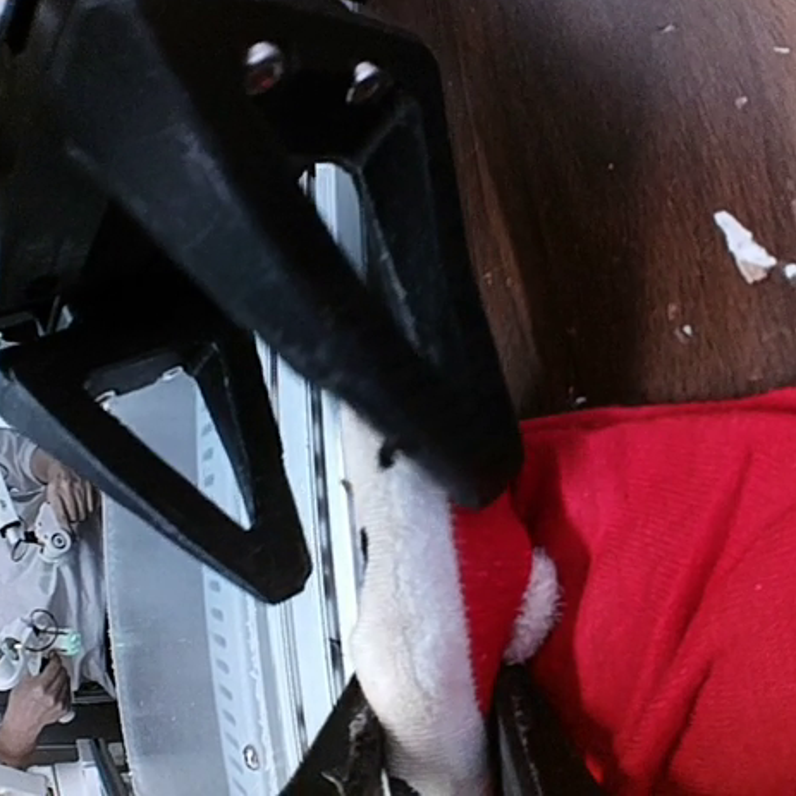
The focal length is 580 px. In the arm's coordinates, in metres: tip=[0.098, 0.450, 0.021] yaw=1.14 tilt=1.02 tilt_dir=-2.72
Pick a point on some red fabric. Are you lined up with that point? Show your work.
Red fabric: pixel (734, 556)
Where the gripper would land, going straight down: (488, 678)
Offset right in the picture ≈ 0.049 m
Offset up in the picture ≈ 0.027 m
Picture right, in the arm's axes = (cos(yaw), sin(yaw)) = (cos(1.14), sin(1.14)) = (0.418, 0.909)
Picture up, in the arm's axes = (-sin(yaw), cos(yaw)) = (-0.909, 0.418)
Move = offset right * picture right + offset up * picture up = 0.049 * (0.418, 0.909) + 0.027 * (-0.909, 0.418) = (-0.004, 0.056) m
Target = tip + move = (0.098, 0.450) + (-0.004, 0.056) = (0.094, 0.506) m
Distance to move = sqrt((-0.004)^2 + 0.056^2) = 0.056 m
Lined up (within 0.02 m)? 0.056 >= 0.02, so no
